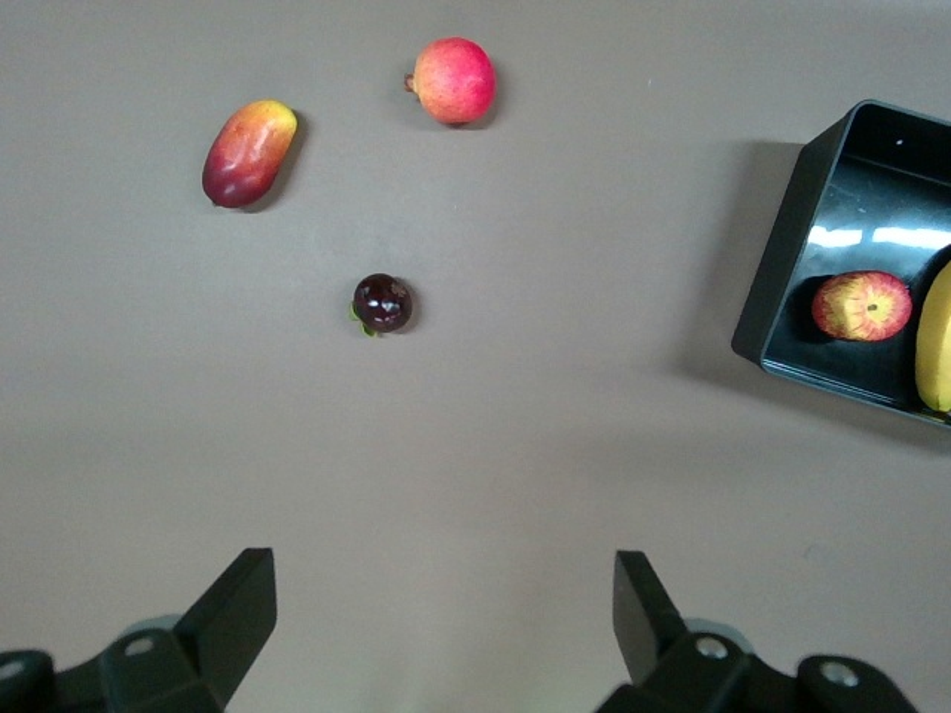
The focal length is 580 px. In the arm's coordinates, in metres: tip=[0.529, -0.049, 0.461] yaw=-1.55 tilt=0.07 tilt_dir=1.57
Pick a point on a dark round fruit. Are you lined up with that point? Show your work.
Dark round fruit: at (381, 297)
Going straight down, the gripper lands at: (501, 382)
Gap right in the picture ≈ -0.117 m
Gap up in the picture ≈ 0.092 m
Picture right, in the arm's axes = (cos(yaw), sin(yaw)) = (cos(-1.55), sin(-1.55)) = (0.021, -1.000)
Picture up, in the arm's axes = (-sin(yaw), cos(yaw)) = (1.000, 0.021)
Move = gap right × picture right + gap up × picture up = -0.117 × (0.021, -1.000) + 0.092 × (1.000, 0.021) = (0.090, 0.119) m
Target = tip + move = (0.529, -0.049) + (0.090, 0.119) = (0.619, 0.070) m
Length of the move = √(0.090² + 0.119²) = 0.149 m
Lined up (within 0.02 m)? 0.149 ≥ 0.02, so no
